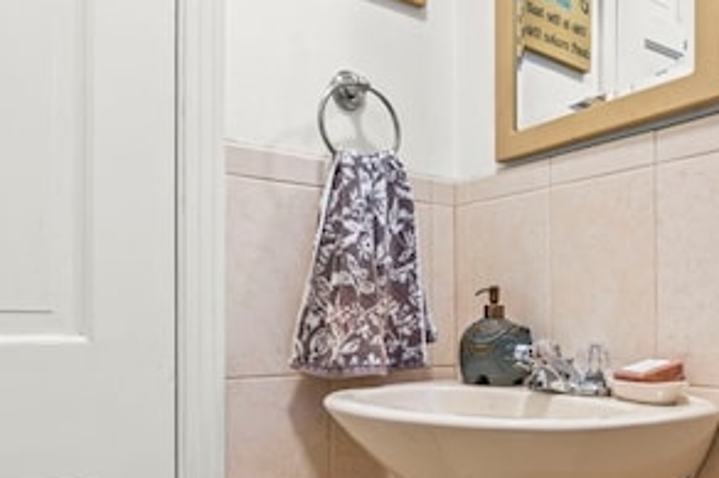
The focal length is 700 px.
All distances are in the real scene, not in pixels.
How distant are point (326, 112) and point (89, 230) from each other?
43 cm

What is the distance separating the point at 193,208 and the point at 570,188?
0.60 m

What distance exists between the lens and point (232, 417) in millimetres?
1162

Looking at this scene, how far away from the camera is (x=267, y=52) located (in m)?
1.27

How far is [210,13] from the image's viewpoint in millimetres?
1220

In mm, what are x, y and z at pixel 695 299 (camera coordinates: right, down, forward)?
(470, 82, 905)

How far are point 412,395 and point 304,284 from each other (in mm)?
275

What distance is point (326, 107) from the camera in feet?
4.30

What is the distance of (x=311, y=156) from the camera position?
4.20ft

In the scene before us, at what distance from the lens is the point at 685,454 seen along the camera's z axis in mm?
801

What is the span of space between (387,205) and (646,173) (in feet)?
1.44

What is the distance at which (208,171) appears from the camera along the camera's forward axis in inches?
47.1

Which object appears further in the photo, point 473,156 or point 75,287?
point 473,156

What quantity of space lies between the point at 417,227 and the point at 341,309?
0.86ft

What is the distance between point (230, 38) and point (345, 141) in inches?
9.5

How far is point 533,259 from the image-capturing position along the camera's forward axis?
3.97 feet

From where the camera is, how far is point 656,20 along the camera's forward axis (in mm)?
1036

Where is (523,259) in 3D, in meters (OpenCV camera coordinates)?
(0.30, 0.04, 1.23)

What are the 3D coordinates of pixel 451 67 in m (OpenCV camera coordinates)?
(0.20, -0.34, 1.47)

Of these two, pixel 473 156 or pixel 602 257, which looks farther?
pixel 473 156

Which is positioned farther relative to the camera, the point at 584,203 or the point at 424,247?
the point at 424,247
